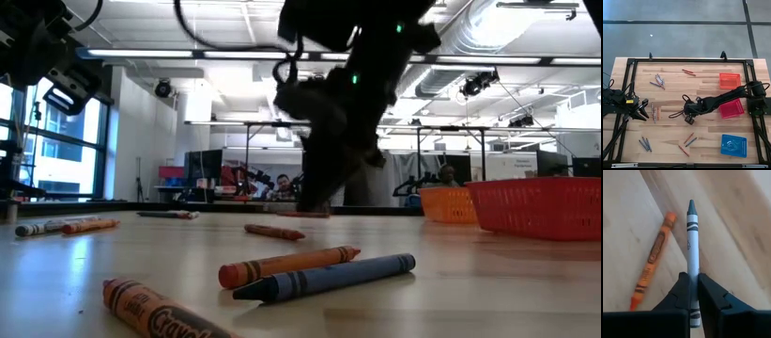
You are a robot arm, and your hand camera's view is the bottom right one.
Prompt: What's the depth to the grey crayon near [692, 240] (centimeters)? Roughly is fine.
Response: 10cm

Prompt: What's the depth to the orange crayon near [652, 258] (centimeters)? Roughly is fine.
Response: 13cm

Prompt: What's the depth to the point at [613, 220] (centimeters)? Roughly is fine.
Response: 14cm

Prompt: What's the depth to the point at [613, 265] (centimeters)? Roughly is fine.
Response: 13cm

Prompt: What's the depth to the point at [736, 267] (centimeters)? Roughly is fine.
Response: 13cm

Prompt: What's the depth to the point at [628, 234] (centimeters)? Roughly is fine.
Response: 13cm

